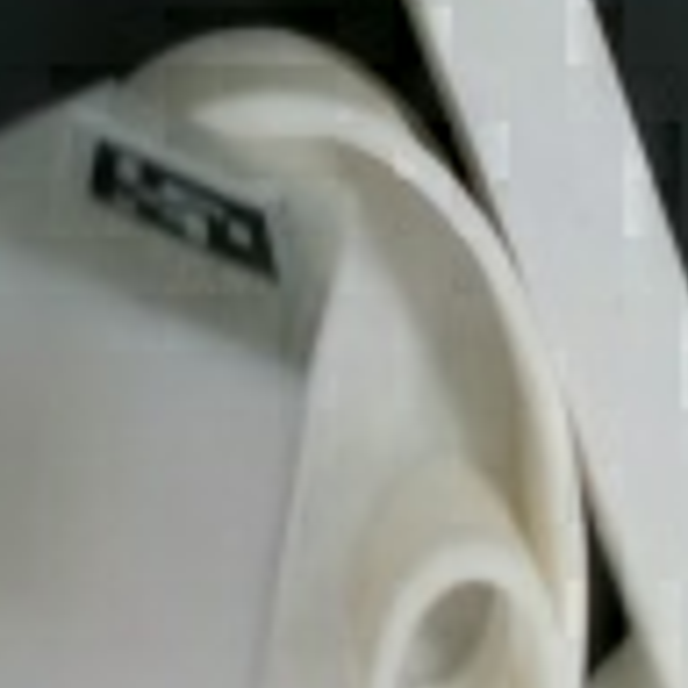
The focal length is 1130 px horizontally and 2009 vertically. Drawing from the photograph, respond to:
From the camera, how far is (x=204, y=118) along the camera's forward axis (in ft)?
0.510

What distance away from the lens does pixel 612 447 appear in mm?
174

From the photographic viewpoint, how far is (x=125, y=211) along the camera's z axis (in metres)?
0.107

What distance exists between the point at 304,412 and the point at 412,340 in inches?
3.79

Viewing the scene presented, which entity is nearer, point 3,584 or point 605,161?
point 3,584

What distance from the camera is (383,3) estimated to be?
0.187 m

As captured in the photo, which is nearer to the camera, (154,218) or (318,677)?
(154,218)

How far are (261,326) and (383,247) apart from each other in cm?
8.9

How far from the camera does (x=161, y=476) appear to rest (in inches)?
3.61

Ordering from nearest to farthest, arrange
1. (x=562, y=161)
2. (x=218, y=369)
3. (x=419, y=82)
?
(x=218, y=369)
(x=562, y=161)
(x=419, y=82)

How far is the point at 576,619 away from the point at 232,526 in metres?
0.098

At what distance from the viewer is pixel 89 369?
8.9cm

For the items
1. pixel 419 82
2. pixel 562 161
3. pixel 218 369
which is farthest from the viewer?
pixel 419 82

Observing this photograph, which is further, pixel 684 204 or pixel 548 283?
pixel 684 204

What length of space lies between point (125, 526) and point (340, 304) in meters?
0.096

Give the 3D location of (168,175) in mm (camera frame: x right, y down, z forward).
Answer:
(-20, -11, 125)

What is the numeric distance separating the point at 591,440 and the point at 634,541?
0.039 ft

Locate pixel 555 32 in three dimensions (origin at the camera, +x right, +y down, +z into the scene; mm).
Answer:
(30, -25, 161)

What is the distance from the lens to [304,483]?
0.191m

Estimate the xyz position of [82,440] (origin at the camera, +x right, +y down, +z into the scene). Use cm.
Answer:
(-2.1, 0.4, 9.0)

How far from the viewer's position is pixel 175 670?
0.095 m

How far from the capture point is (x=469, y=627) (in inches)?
8.10

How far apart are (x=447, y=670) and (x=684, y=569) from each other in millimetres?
46
